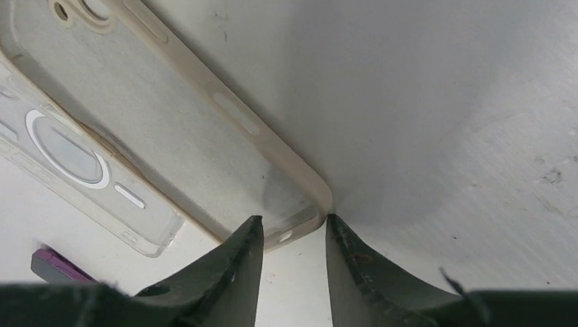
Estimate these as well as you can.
Question: Which one is deeper in the image, pixel (437, 231) or pixel (295, 259)? Return JSON.
Answer: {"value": "pixel (295, 259)"}

Question: Please report the distance between the lens and pixel (275, 132). Use centimetres. Return JSON.
Answer: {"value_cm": 13.5}

Question: Where along the depth axis is pixel (468, 276), counting from the camera in centimetres? Return JSON.
Answer: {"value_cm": 13.8}

Question: What's the 3D distance pixel (468, 276) to pixel (437, 231) in centimetres? Return JSON.
Answer: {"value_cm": 2.6}

Question: closer one? pixel (152, 109) / pixel (354, 74)
Return JSON.
Answer: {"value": "pixel (354, 74)"}

Question: what is distance of pixel (86, 41) to the camera
Use centimetres. Return JSON.
Answer: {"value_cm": 14.5}

